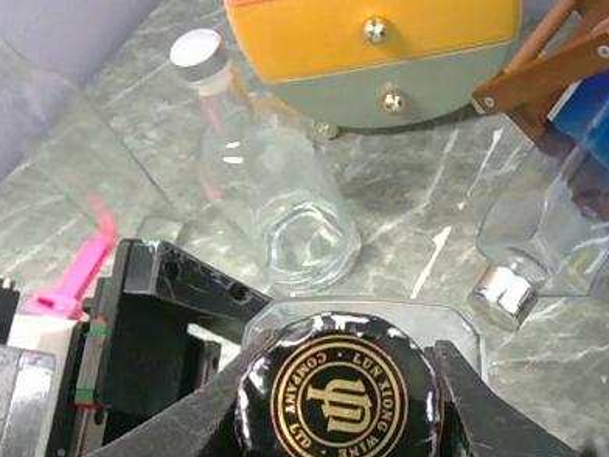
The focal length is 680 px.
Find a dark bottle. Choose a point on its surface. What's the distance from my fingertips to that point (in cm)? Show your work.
Where the fingertips would meet: at (360, 355), depth ≈ 14.9 cm
Dark bottle: at (339, 409), depth ≈ 10.3 cm
Forward = object depth − fingertip depth = 10.3 − 14.9 = -4.6 cm
Right of the fingertips ≈ -0.1 cm
Down from the fingertips ≈ 0.3 cm
Distance = √(forward² + right² + down²) = √((-4.6)² + (-0.1)² + 0.3²) = 4.6 cm
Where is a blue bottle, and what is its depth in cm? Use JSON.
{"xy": [569, 207], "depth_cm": 36.8}
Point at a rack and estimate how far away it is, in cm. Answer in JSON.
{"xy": [605, 44], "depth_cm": 34.4}
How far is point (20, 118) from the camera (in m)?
0.49
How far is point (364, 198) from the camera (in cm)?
62.1
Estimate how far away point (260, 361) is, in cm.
10.5
